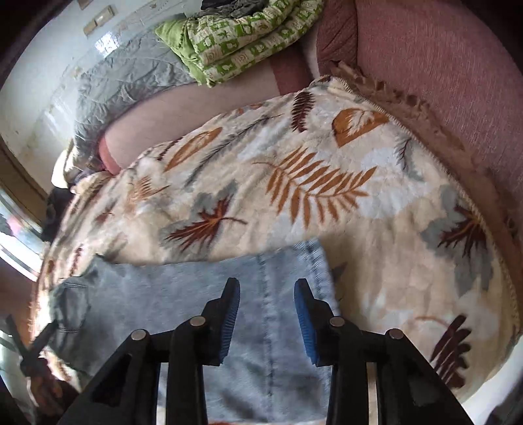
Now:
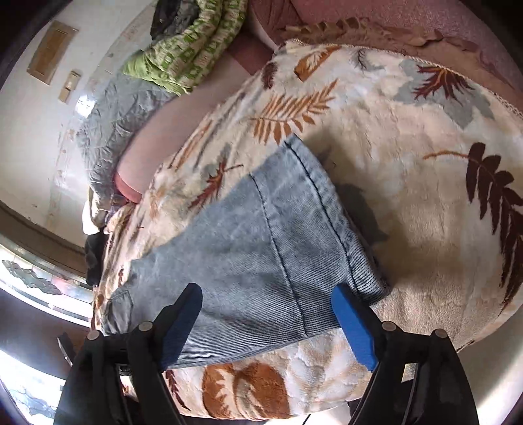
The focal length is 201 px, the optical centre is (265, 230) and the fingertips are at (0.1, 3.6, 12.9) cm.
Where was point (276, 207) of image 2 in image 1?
[278, 310]
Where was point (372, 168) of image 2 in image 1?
[373, 312]
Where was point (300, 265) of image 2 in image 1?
[285, 371]
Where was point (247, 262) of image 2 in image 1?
[237, 352]
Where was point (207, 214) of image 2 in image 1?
[196, 269]
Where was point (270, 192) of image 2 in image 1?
[276, 290]
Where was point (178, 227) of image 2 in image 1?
[155, 252]
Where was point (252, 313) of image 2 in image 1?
[231, 391]
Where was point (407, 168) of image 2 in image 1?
[400, 325]
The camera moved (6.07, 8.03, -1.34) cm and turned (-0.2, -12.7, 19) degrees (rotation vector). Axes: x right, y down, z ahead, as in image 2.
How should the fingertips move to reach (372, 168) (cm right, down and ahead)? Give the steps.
Match in image 1: (373, 312)
Lens distortion: too large to triangulate
Depth by eye ≈ 13.6 cm
Right of the camera ≈ 8.4 cm
Down from the camera ≈ -4.9 cm
Offset = (right, down, depth) - fingertips = (8.4, -4.9, 13.6) - (0.1, 3.6, 12.9) = (8.3, -8.5, 0.7) cm
Would the fingertips close on that exact spot? no
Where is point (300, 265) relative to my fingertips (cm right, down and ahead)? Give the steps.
Match in image 1: (285, 371)
Lens distortion: too large to triangulate
Depth by eye ≈ 13.3 cm
Right of the camera = (x - centre x) * depth / focal length = (300 - 265) * 13.3 / 201 = 2.3 cm
Down from the camera = (y - centre y) * depth / focal length = (265 - 230) * 13.3 / 201 = 2.3 cm
Offset = (right, down, depth) - fingertips = (2.3, 2.3, 13.3) - (0.1, 3.6, 12.9) = (2.2, -1.3, 0.4) cm
Would the fingertips close on that exact spot? maybe
